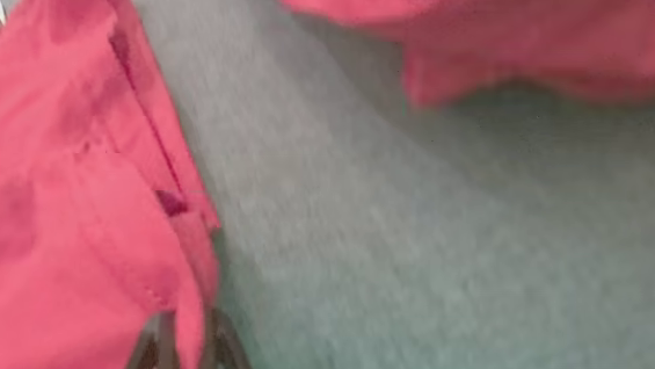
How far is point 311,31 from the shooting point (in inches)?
7.79

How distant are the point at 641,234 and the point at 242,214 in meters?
0.088

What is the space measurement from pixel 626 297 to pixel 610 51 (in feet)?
0.160

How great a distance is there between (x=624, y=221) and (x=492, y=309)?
3.7 cm

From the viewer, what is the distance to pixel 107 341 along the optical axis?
111 mm

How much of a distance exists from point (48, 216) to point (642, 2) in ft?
0.449

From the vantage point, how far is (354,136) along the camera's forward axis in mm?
165

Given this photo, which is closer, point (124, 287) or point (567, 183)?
point (124, 287)

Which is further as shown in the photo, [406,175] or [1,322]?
[406,175]

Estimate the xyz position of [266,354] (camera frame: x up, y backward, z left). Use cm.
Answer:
(-3.7, -12.4, 1.3)

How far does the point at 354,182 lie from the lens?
0.507ft

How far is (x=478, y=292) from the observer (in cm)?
13.2

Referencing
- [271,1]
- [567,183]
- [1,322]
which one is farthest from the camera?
[271,1]

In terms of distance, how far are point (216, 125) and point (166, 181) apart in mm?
28

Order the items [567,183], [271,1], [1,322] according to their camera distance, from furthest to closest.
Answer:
[271,1]
[567,183]
[1,322]

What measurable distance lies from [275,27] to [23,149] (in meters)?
0.092

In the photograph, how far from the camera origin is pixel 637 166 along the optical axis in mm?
153

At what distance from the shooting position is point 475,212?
14.6 centimetres

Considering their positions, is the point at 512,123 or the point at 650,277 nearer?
the point at 650,277

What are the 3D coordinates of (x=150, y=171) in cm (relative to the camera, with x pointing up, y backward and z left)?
(0.4, -15.4, 4.8)

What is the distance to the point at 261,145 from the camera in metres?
0.166

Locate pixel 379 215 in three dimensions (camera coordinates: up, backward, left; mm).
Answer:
(-8, -147, -12)

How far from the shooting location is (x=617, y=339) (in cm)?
12.6
